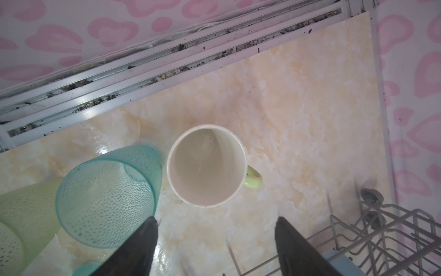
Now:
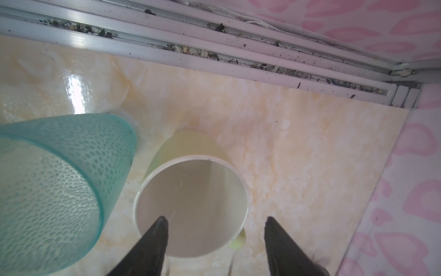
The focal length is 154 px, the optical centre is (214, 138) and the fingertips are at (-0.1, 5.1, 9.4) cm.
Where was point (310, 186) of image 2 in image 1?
[313, 122]
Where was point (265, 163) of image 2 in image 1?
[262, 123]
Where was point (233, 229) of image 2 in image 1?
[243, 171]
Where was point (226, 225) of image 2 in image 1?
[238, 171]
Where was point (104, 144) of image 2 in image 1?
[138, 154]
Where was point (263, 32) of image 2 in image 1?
[213, 30]
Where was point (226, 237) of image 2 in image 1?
[240, 178]
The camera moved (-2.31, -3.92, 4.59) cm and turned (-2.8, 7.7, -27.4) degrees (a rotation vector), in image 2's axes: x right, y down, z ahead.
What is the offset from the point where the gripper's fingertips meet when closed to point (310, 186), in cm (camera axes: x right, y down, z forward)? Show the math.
Same point in image 1: (313, 122)
Lens distortion: small, but non-square pixels can throw off triangulation
Estimated depth ≈ 26.5 cm
Right of the camera ≈ 16.6 cm
Down from the camera ≈ 7.8 cm
Offset = (right, down, depth) − fingertips = (16.6, 7.8, 26.5) − (-0.1, 5.1, 9.4) = (16.7, 2.7, 17.1) cm
Between the fingers? no
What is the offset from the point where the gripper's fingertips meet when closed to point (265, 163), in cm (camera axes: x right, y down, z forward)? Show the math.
Same point in image 1: (262, 123)
Lens distortion: small, but non-square pixels can throw off triangulation
Estimated depth ≈ 23.3 cm
Right of the camera ≈ 7.6 cm
Down from the camera ≈ 3.5 cm
Offset = (right, down, depth) − fingertips = (7.6, 3.5, 23.3) − (-0.1, 5.1, 9.4) = (7.7, -1.6, 13.9) cm
Between the fingers? no
